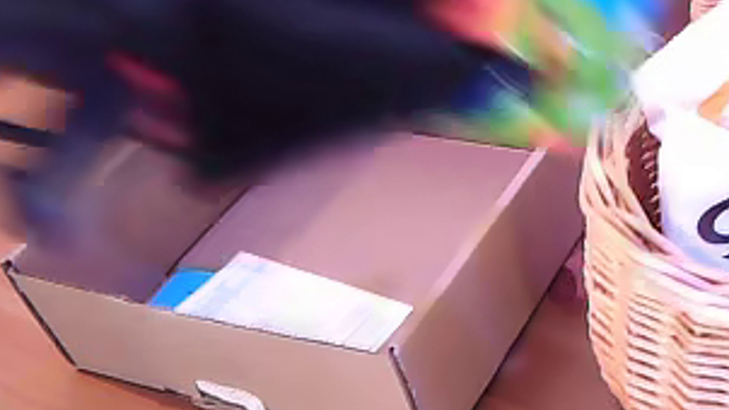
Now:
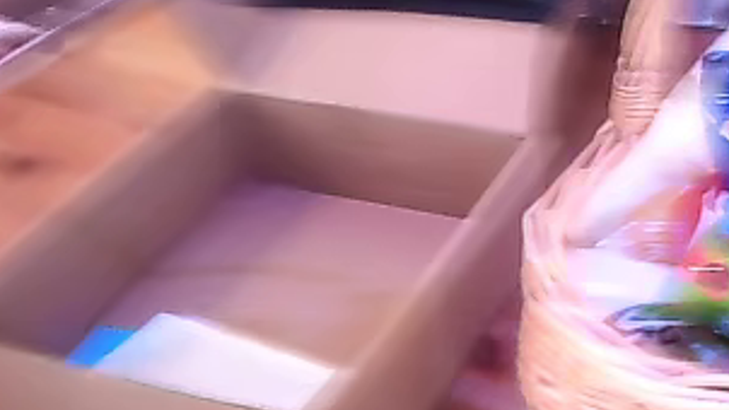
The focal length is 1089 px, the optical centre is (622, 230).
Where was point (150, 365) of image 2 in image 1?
[230, 304]
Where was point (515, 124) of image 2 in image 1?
hidden
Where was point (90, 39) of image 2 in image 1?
out of view
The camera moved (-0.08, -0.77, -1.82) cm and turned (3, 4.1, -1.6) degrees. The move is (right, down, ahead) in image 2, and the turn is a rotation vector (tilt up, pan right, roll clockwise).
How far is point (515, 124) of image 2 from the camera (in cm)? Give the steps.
Same point in image 1: hidden, so can't triangulate
Depth ≈ 55.0 cm
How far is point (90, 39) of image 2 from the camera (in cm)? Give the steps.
Same point in image 1: out of view, so can't triangulate
Depth ≈ 79.6 cm
